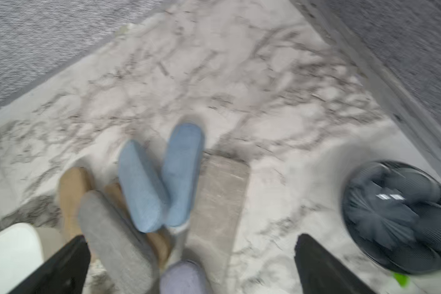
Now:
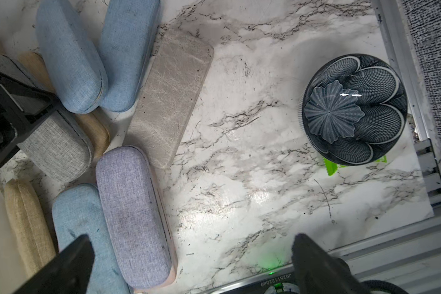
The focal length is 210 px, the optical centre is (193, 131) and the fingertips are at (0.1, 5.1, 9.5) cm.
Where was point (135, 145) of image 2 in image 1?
[192, 260]
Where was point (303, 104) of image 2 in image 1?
[343, 207]
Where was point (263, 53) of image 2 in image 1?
[294, 162]
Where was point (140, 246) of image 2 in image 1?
out of view
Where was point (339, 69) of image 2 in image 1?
[372, 173]
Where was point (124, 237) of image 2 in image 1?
out of view
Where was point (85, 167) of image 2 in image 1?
[152, 282]
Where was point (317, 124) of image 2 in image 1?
[366, 227]
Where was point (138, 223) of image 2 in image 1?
out of view
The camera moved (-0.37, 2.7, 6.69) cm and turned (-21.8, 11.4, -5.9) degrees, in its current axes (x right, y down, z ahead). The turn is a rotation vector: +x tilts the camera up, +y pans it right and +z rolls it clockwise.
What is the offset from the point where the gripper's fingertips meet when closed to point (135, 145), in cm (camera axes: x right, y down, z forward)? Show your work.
Same point in image 1: (192, 260)
Lens distortion: small, but non-square pixels can throw off triangulation
Depth ≈ 25.9 cm
Right of the camera = (x - centre x) · depth / focal length = (135 - 193) · 25.9 / 210 = -7.2 cm
Down from the camera = (y - centre y) · depth / focal length = (145 - 131) · 25.9 / 210 = 1.7 cm
From the fingertips = (right, down, depth) - fingertips = (-7.2, 1.7, 25.9) - (0.1, 5.1, 9.5) = (-7.3, -3.4, 16.4) cm
Would closing now pinch that exact spot? no
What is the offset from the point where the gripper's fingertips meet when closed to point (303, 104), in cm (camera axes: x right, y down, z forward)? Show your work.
Same point in image 1: (343, 207)
Lens distortion: small, but non-square pixels can throw off triangulation
Depth ≈ 23.3 cm
Right of the camera ≈ 12.2 cm
Down from the camera ≈ -2.8 cm
From the fingertips = (right, down, depth) - fingertips = (12.2, -2.8, 23.3) - (0.1, 5.1, 9.5) = (12.1, -7.9, 13.8) cm
Would closing now pinch that exact spot? no
